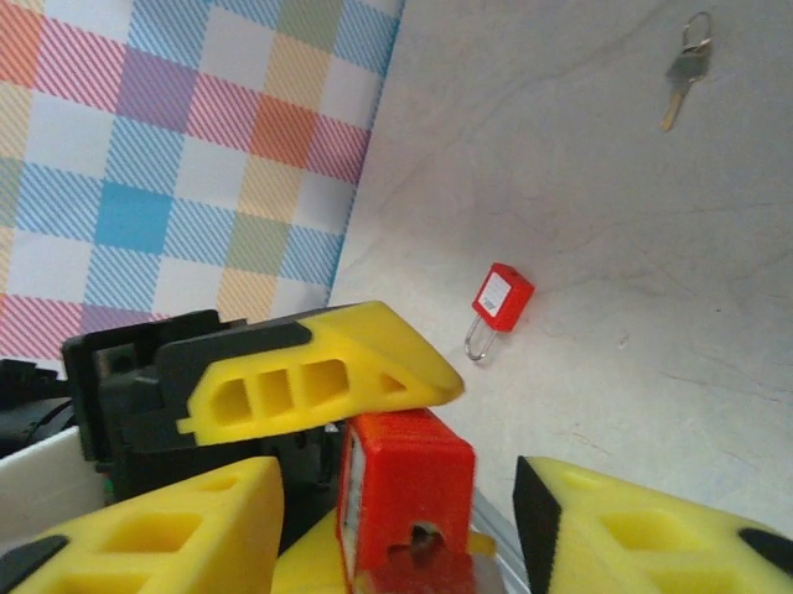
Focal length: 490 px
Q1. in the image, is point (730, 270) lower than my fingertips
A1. No.

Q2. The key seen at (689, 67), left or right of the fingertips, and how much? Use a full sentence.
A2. Relative to the jaws, the side-to-side position of the key seen at (689, 67) is 185 mm right.

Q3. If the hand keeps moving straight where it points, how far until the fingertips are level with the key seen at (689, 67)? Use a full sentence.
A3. Looking down the gripper's axis, the fingertips are behind the key seen at (689, 67) by 269 mm.

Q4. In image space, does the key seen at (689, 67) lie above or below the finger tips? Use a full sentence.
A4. The key seen at (689, 67) appears above the finger tips in the 2D image.

